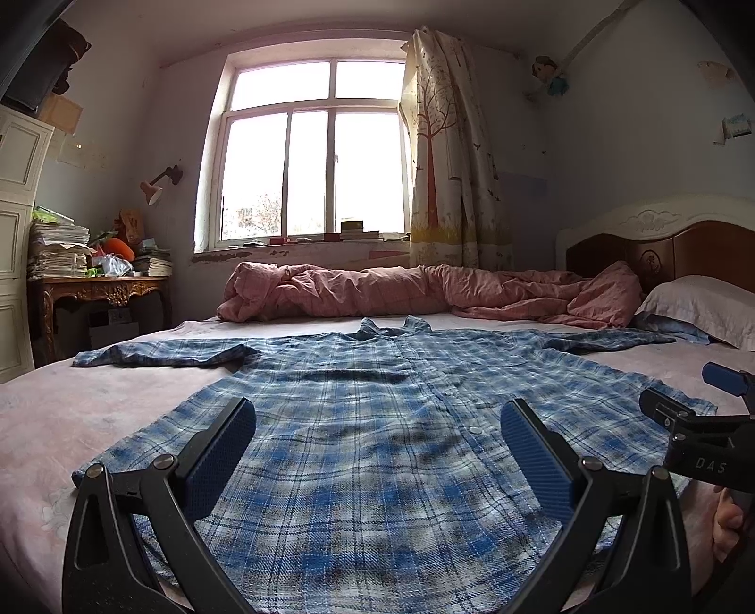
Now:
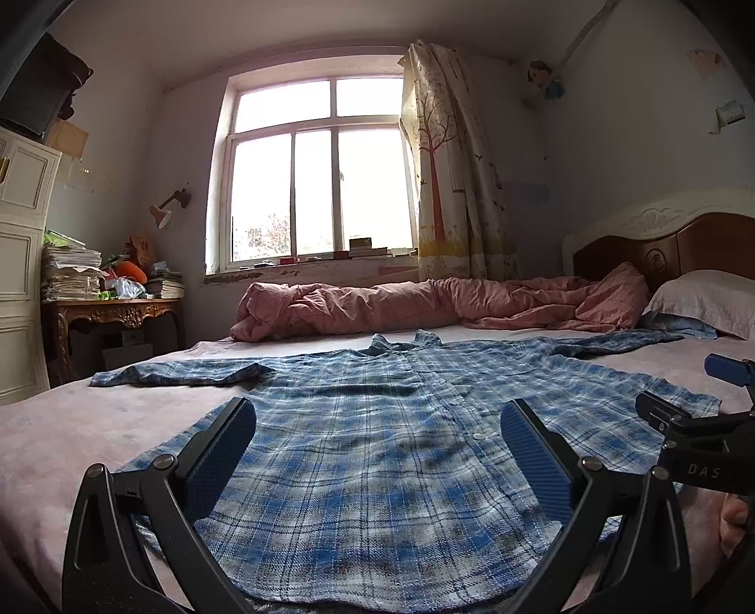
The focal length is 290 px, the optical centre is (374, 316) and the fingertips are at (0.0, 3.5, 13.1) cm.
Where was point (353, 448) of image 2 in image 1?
[342, 438]
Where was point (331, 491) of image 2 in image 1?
[320, 486]
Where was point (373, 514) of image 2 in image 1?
[366, 514]
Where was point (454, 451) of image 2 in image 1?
[449, 445]
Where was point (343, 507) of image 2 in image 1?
[334, 506]
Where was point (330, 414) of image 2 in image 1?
[317, 400]
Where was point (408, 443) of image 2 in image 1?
[401, 435]
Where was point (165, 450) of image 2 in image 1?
[145, 437]
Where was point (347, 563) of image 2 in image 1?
[340, 571]
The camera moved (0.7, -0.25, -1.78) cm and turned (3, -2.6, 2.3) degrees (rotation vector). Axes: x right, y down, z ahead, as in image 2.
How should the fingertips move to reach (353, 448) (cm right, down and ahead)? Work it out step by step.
Match in image 1: (342, 438)
Lens distortion: small
Without the rotation = (342, 438) rotated by (-3, 2.6, -2.3) degrees = (360, 457)
Shift in y = 457 − 448 = 9 px, too small to triangulate
Depth ≈ 24.6 cm
Right of the camera ≈ -1.9 cm
Down from the camera ≈ 12.1 cm
From the fingertips = (right, down, depth) − fingertips = (-1.9, 12.1, 24.6) − (0.0, 3.5, 13.1) = (-1.9, 8.6, 11.5) cm
Between the fingers? no
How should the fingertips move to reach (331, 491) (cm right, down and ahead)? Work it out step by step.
Match in image 1: (320, 486)
Lens distortion: too large to triangulate
Depth ≈ 17.7 cm
Right of the camera ≈ -3.0 cm
Down from the camera ≈ 12.4 cm
From the fingertips = (right, down, depth) − fingertips = (-3.0, 12.4, 17.7) − (0.0, 3.5, 13.1) = (-3.0, 8.9, 4.6) cm
Between the fingers? no
